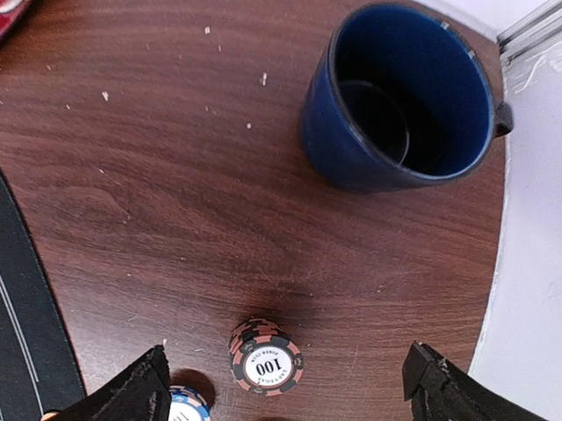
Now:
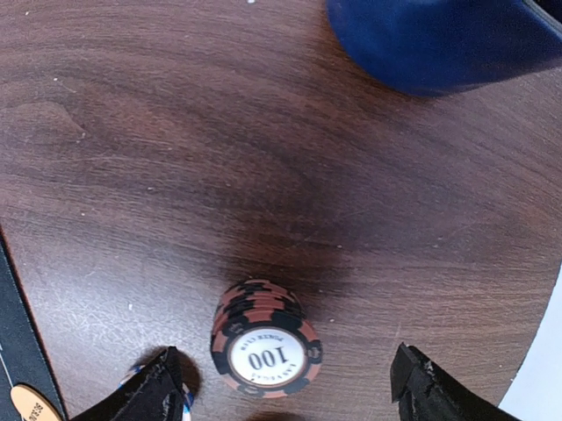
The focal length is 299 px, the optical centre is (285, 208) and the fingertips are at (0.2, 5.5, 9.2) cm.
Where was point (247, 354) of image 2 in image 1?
[255, 365]
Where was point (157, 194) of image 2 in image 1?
[187, 262]
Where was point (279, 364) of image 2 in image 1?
[276, 370]
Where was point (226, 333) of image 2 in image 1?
[242, 351]
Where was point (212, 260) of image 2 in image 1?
[226, 306]
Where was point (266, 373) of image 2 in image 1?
[267, 377]
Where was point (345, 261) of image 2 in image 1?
[315, 304]
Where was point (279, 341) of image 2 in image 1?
[275, 354]
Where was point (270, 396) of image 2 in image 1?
[270, 394]
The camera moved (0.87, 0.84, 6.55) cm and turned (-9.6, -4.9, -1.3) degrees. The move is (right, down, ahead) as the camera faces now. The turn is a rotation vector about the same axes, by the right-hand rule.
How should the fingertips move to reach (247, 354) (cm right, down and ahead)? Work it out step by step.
Match in image 1: (255, 365)
Lens distortion: too large to triangulate
Depth by eye ≈ 9.6 cm
Right of the camera ≈ -1.3 cm
Down from the camera ≈ 5.1 cm
Offset = (right, down, depth) - fingertips = (-1.3, 5.1, 9.6) - (0.2, 5.5, 9.2) = (-1.5, -0.4, 0.4) cm
Between the fingers? yes
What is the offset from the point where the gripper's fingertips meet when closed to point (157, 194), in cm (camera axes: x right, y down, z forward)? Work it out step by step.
Match in image 1: (187, 262)
Lens distortion: small
Without the rotation = (187, 262) rotated by (9.6, 4.9, 1.3) degrees = (215, 209)
Shift in x = 215 - 157 = 58 px
Pixels from centre = 215 - 285 = -70 px
Depth = (focal length × move right - pixels from centre × move ahead) / shift = (299 × 0.87 - (-70) × 6.55) / 58 = (260.13 - (-458.5)) / 58 = 718.63 / 58 = 12.4 cm
Right of the camera ≈ -5.7 cm
Down from the camera ≈ -0.6 cm
Offset = (right, down, depth) - fingertips = (-5.7, -0.6, 12.4) - (0.2, 5.5, 9.2) = (-5.9, -6.1, 3.2) cm
Between the fingers? no
